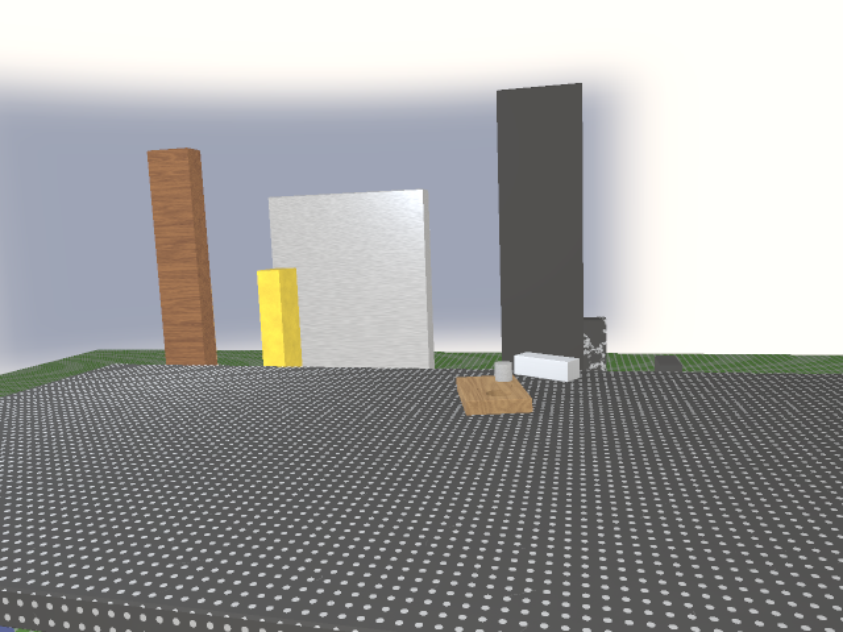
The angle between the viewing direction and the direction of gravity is 83°.
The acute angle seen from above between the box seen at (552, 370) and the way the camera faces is 46°.
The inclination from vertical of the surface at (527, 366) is 0°.
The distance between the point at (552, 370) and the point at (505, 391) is 14.9 cm.
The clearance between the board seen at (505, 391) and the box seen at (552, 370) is 6.7 cm.
